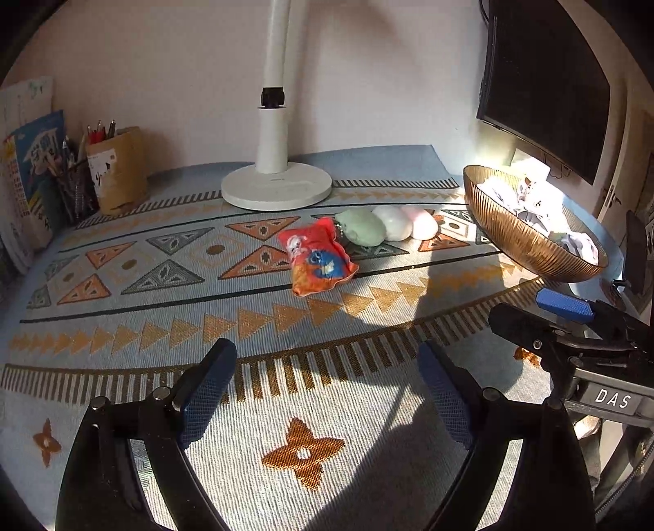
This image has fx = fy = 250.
What is the depth separation between the gold ribbed bowl at (516, 236) and the brown pen holder at (119, 174), the farther of the two?
=> 3.5cm
which is deeper the point at (310, 62) or the patterned cloth at (286, 327)
=> the point at (310, 62)
Camera-to-red printed pouch at (321, 256) range?
=> 19.5cm
Range to the point at (489, 271)?
=> 23.9cm
